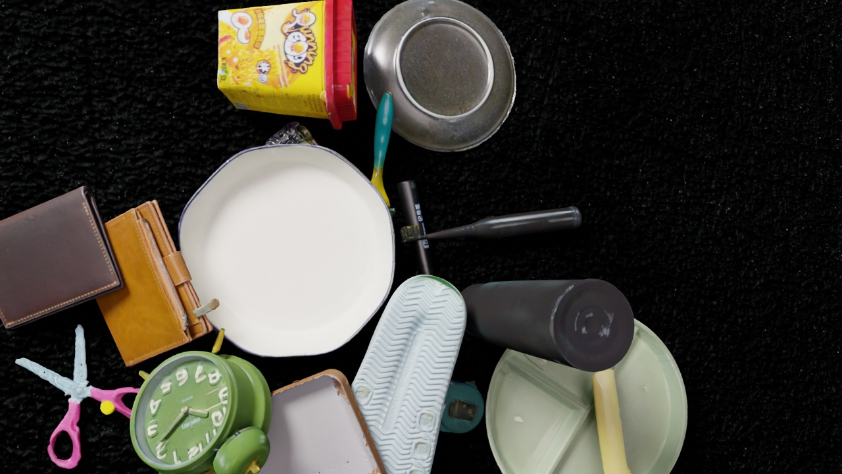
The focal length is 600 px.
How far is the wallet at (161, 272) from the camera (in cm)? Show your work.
Opposite edges: (112, 219), (170, 350)
True size across the view ≈ 13.1 cm
Size in the image = √((170 − 112)² + (350 − 219)²) = 143 px
Distance from the camera = focal length × true size / size in the image = 600 × 13.1 / 143 = 55.0 cm
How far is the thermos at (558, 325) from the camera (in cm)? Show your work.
Opposite edges: (466, 325), (633, 325)
True size across the view ≈ 15.5 cm
Size in the image = 633 − 466 = 167 px
Distance from the camera = focal length × true size / size in the image = 600 × 15.5 / 167 = 55.7 cm
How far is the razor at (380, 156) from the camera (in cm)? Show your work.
Opposite edges: (389, 92), (386, 204)
True size across the view ≈ 11.9 cm
Size in the image = √((389 − 386)² + (204 − 92)²) = 112 px
Distance from the camera = focal length × true size / size in the image = 600 × 11.9 / 112 = 63.8 cm
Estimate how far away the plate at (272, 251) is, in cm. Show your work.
Opposite edges: (180, 249), (394, 249)
True size across the view ≈ 20.8 cm
Size in the image = 394 − 180 = 214 px
Distance from the camera = focal length × true size / size in the image = 600 × 20.8 / 214 = 58.3 cm
